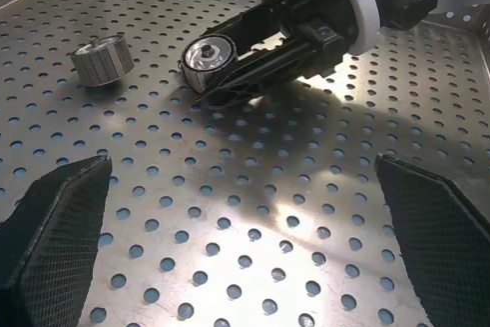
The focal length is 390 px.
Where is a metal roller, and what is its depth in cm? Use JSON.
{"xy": [102, 61], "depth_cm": 23.3}
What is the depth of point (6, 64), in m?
0.27
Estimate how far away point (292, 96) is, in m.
0.26
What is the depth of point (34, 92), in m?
0.25
